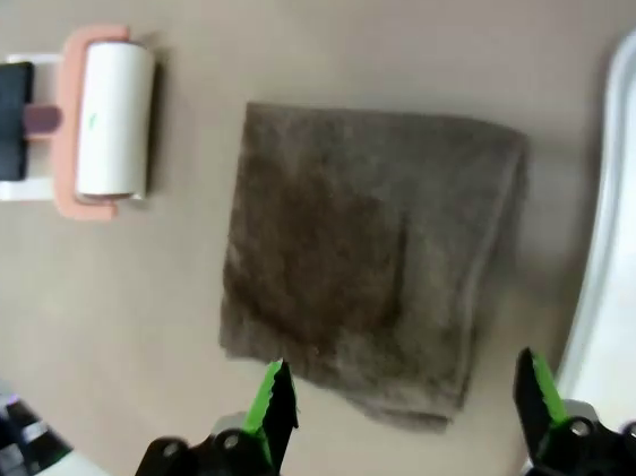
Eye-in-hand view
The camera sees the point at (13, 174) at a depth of 21.7 cm.
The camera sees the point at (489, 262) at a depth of 19.0 cm.
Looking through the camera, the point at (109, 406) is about 36.0 cm away.
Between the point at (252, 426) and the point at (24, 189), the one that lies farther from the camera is the point at (24, 189).
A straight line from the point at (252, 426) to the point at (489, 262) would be 14.2 cm long.
